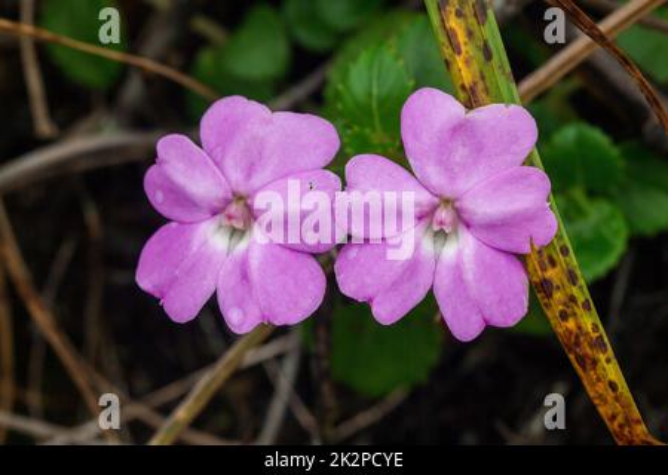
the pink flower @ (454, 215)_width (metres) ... 0.04
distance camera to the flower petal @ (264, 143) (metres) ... 0.26
